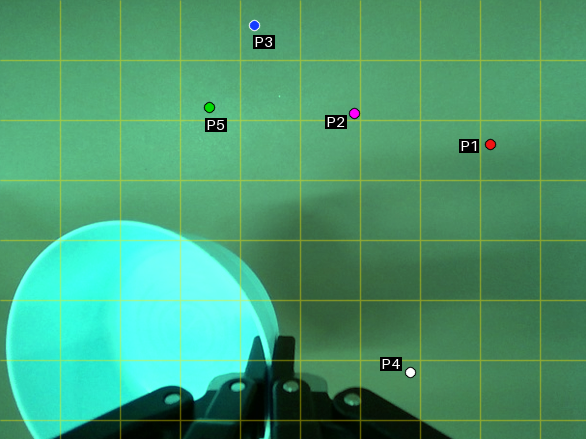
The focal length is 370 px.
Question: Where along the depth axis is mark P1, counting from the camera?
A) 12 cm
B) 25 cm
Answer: B

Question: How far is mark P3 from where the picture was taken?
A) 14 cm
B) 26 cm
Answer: B

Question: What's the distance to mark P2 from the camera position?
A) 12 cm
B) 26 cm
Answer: B

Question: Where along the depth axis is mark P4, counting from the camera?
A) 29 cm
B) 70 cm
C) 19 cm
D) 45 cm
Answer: A

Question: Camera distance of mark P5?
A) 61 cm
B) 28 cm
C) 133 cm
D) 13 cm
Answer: B

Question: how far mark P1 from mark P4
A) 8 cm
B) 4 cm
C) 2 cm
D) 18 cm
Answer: D

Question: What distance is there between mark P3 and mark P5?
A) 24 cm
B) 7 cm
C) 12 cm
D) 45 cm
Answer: B

